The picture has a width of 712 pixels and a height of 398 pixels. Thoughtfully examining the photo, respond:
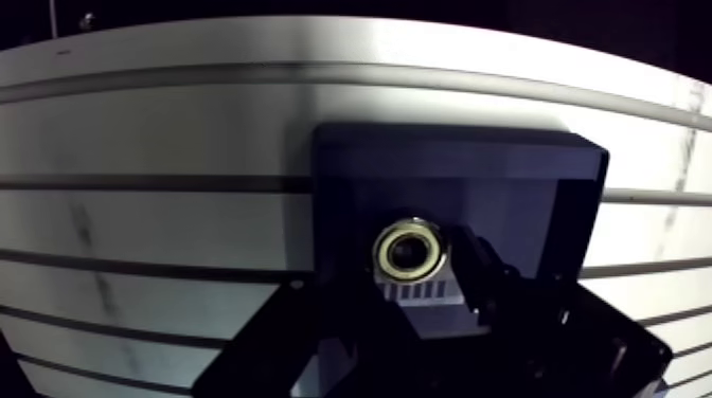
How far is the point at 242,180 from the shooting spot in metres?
0.184

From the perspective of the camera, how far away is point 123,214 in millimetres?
185

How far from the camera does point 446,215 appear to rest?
181mm

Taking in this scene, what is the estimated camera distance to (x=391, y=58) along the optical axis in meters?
0.159

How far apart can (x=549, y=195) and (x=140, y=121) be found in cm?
19.5

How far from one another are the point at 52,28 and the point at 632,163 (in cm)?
30.6

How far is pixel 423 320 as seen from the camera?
20.6cm

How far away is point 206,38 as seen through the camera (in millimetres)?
154

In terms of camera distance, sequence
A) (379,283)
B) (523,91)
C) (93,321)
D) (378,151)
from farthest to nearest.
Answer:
(93,321), (379,283), (523,91), (378,151)

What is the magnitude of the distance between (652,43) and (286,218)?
210 millimetres

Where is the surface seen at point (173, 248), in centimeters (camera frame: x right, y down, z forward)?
(-8.5, 2.3, 19.3)

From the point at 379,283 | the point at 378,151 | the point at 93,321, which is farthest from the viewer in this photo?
the point at 93,321

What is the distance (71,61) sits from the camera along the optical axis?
0.504 ft

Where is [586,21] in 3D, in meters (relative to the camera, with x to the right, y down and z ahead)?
(0.116, -0.086, 0.152)

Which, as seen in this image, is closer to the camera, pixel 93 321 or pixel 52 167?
pixel 52 167

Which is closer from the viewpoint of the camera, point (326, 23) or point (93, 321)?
point (326, 23)

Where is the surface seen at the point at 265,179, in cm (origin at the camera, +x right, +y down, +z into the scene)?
(-3.4, -1.1, 18.4)

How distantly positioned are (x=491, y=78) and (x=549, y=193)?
62 mm

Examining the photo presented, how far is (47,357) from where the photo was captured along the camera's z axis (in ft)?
0.761

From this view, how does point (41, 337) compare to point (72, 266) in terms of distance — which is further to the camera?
point (41, 337)

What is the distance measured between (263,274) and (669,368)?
364 millimetres

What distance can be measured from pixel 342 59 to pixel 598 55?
0.123 metres

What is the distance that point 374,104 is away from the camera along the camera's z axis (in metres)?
0.167
